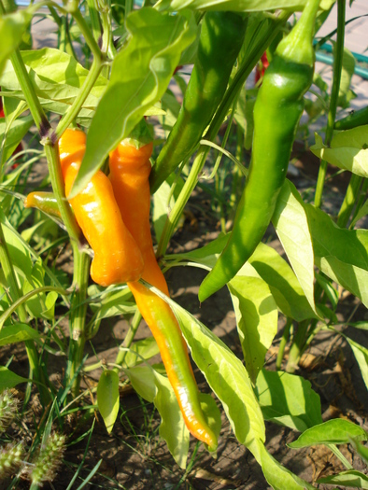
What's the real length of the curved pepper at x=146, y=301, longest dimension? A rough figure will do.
188 millimetres.
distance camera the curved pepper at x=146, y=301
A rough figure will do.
422 millimetres.
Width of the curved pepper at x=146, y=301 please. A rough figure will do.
20 millimetres.
